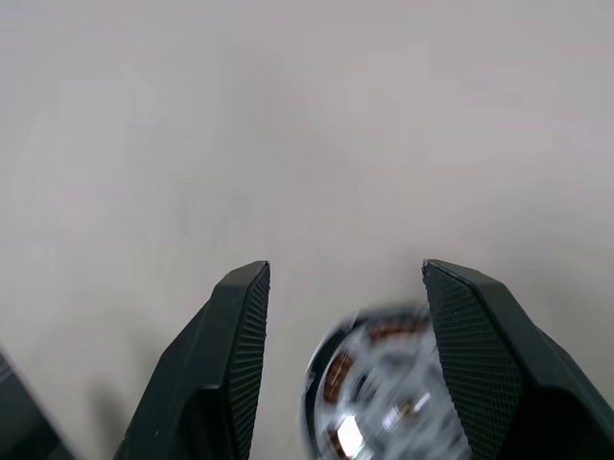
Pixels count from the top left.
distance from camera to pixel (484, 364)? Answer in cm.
7
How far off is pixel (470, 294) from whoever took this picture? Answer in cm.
8
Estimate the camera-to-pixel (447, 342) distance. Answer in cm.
9
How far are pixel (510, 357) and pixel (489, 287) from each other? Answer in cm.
2
